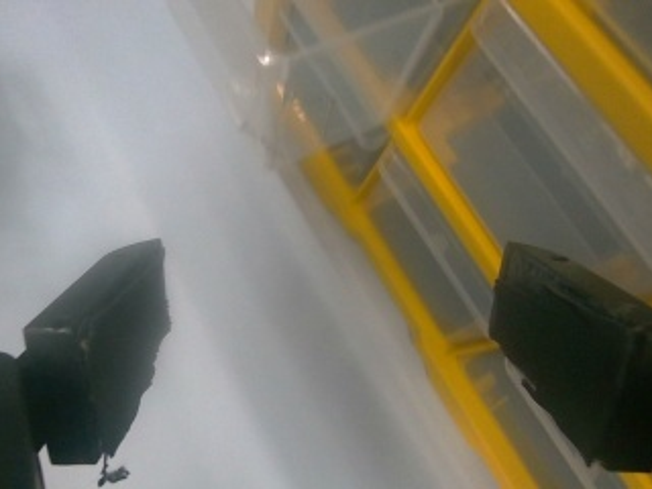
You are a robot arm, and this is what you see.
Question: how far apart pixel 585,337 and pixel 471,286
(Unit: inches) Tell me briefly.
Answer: 6.5 inches

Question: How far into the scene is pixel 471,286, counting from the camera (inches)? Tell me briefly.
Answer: Looks like 9.3 inches.

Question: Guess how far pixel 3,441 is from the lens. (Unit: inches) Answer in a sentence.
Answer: I'd say 1.8 inches.

